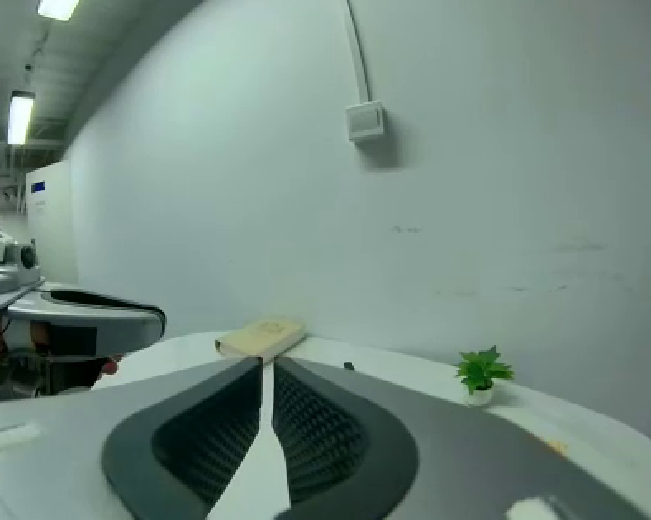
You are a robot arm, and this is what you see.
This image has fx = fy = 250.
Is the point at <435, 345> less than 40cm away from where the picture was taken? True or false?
False.
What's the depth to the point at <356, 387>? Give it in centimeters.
8.4cm.
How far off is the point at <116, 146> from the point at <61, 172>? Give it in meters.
Approximately 1.544m.
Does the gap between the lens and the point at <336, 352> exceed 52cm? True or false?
True.
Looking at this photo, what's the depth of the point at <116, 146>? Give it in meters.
It's about 1.095m away.
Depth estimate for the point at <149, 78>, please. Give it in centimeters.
88.8cm or so.
